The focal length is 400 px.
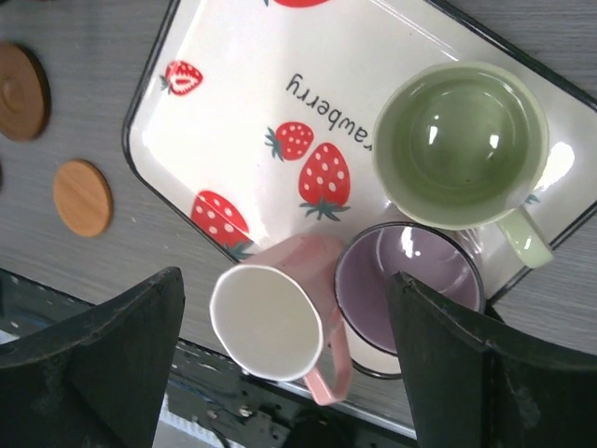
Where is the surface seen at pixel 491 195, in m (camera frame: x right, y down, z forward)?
(0.116, -0.017, 0.244)

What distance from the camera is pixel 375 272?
0.315 meters

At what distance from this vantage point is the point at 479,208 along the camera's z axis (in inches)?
9.20

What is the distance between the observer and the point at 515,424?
64mm

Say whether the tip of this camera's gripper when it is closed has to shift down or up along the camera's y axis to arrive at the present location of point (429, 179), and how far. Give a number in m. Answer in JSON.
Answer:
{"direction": "up", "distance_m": 0.052}

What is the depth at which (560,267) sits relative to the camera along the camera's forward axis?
11.30 inches

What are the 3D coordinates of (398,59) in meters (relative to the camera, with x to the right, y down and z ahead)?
(0.073, -0.119, 0.294)

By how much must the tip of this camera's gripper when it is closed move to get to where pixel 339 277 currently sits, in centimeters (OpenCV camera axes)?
(3.1, 1.5, 11.0)

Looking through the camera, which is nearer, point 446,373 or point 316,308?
point 446,373

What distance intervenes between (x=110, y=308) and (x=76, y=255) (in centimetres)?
46.1

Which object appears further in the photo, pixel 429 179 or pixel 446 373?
pixel 429 179

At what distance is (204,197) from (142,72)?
136mm

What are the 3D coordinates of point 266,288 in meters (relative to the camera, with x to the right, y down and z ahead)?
(-0.021, 0.042, 0.263)

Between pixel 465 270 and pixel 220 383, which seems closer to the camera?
pixel 465 270

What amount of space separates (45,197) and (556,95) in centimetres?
53.7

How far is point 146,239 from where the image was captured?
444 millimetres

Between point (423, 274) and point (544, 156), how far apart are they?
143mm

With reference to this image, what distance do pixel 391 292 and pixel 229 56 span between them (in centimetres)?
27.9

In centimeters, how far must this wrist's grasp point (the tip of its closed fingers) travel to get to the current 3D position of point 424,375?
6.1

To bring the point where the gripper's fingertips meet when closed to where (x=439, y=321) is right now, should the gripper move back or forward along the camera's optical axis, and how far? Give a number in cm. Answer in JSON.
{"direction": "back", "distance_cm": 5.3}

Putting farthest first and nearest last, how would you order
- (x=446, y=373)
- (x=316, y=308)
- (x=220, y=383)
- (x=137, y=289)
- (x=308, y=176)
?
(x=220, y=383) > (x=308, y=176) > (x=316, y=308) > (x=137, y=289) > (x=446, y=373)

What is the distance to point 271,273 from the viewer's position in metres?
0.253

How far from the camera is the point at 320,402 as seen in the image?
0.898 feet

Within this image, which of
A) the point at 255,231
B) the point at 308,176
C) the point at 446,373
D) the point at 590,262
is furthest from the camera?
the point at 255,231

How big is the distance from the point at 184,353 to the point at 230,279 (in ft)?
0.804

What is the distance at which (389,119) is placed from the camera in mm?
228

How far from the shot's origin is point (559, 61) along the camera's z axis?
26.0 centimetres
